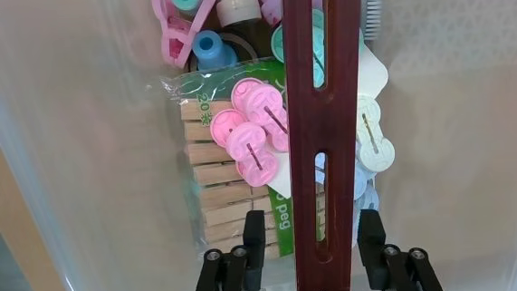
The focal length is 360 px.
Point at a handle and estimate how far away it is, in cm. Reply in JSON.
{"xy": [321, 106], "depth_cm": 10.7}
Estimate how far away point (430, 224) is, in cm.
32.4
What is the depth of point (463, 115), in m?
0.28
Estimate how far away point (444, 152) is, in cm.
29.1
